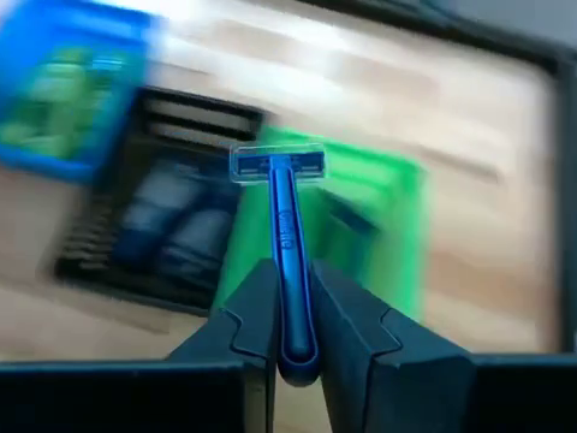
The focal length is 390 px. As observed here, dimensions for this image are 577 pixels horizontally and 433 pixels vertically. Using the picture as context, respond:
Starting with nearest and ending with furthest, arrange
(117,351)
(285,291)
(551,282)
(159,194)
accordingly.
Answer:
(285,291)
(117,351)
(159,194)
(551,282)

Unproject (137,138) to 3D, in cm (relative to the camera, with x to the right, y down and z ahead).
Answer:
(-12.3, -6.3, 31.1)

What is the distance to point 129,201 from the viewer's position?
0.941ft

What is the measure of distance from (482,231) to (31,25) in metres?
0.41

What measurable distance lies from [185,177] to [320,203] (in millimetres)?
110

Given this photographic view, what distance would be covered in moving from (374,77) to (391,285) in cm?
21.7

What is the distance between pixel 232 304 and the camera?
76mm

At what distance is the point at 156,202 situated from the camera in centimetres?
28.7

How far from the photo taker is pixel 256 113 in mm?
292

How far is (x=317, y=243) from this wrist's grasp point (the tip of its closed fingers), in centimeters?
19.9

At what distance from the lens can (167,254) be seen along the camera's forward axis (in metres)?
0.27

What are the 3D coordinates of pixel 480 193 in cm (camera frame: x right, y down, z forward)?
(16.7, -2.1, 35.2)

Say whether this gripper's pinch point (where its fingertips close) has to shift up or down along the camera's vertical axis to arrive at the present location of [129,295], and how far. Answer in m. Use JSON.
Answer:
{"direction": "down", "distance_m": 0.037}

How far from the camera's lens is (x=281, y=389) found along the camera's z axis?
0.881 ft

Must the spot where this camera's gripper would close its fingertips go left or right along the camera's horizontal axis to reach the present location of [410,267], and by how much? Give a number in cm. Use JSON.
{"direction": "right", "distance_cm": 7.4}

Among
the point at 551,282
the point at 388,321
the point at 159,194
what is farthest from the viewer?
the point at 551,282

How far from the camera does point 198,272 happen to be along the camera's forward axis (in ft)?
0.90

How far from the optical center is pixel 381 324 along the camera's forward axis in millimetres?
69

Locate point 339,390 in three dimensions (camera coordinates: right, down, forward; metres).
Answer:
(0.010, 0.034, 0.078)

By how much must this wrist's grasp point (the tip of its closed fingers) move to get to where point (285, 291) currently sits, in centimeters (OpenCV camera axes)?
(-0.4, 0.0, -1.3)

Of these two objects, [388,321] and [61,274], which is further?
[61,274]

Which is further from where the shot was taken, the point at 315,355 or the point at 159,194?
the point at 159,194

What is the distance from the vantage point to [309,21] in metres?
0.41

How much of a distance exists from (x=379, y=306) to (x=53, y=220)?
0.966 ft

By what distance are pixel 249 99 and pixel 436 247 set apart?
0.21m

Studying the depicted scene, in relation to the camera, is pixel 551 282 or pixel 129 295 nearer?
pixel 129 295

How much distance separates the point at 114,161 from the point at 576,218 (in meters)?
0.38
